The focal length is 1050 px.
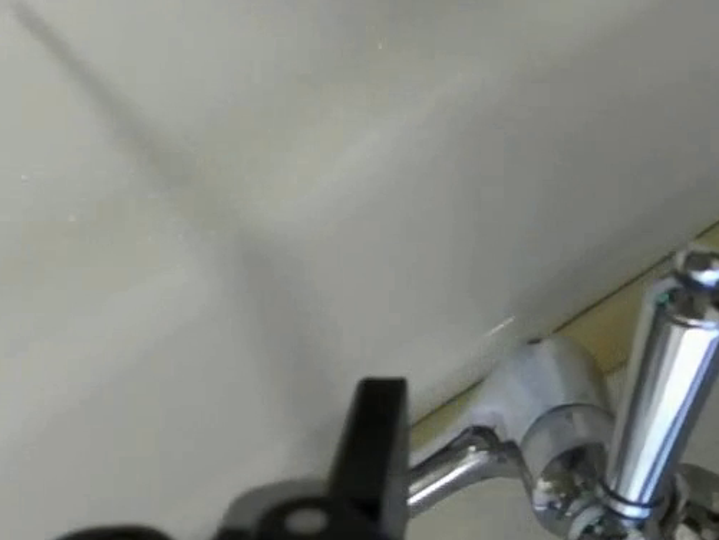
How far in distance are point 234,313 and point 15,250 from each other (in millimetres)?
116

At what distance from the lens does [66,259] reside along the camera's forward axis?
1.893 feet

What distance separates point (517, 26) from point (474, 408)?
11.89 inches

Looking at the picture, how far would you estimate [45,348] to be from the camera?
1.955ft

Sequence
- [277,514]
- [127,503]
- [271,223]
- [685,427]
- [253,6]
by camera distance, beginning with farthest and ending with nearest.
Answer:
1. [127,503]
2. [271,223]
3. [253,6]
4. [685,427]
5. [277,514]

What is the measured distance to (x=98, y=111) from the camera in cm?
54.6

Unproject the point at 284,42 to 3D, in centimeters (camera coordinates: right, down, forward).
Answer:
(-3.6, -11.3, 53.6)

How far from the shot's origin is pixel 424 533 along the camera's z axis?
0.41 m

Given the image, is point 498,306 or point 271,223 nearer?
point 498,306

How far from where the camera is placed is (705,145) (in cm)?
45.5

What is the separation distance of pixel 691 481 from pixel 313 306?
302 mm

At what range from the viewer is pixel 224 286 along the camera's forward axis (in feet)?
1.91

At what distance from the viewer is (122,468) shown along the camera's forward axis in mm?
621

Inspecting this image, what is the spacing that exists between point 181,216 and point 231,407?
113 millimetres

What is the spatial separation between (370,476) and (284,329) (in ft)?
1.51

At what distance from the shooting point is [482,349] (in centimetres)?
45.8

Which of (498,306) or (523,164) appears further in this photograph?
(523,164)

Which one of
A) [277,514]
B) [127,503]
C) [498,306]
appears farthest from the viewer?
[127,503]

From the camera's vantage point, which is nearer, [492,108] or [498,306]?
[498,306]

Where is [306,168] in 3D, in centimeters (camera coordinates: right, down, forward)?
(-2.7, -5.3, 56.1)

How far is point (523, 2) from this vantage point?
53.1cm

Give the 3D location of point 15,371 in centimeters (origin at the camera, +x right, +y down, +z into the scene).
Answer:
(-18.6, 5.6, 60.1)

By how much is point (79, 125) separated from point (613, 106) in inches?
10.60
